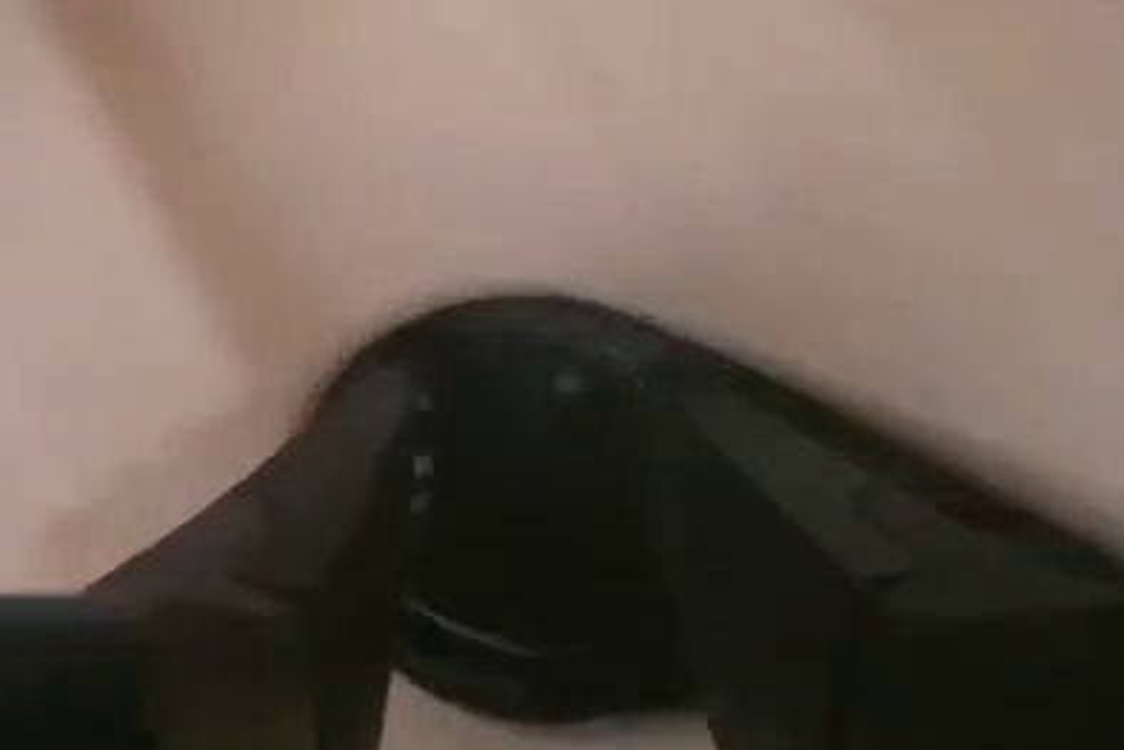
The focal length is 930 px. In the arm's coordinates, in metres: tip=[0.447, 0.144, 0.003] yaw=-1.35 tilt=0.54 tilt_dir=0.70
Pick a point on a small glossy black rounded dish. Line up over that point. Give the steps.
Small glossy black rounded dish: at (529, 497)
Where the gripper would land: (541, 399)
Offset right in the picture ≈ -0.002 m
Offset up in the picture ≈ -0.012 m
Picture right, in the arm's axes = (cos(yaw), sin(yaw)) = (cos(-1.35), sin(-1.35)) = (0.219, -0.976)
Picture up, in the arm's axes = (-sin(yaw), cos(yaw)) = (0.976, 0.219)
Move = offset right * picture right + offset up * picture up = -0.002 * (0.219, -0.976) + (-0.012) * (0.976, 0.219) = (-0.012, -0.001) m
New position = tip + move = (0.447, 0.144) + (-0.012, -0.001) = (0.435, 0.143) m
Length of the move = sqrt((-0.012)^2 + (-0.001)^2) = 0.012 m
Lined up already (within 0.02 m)? 0.012 < 0.02, so yes
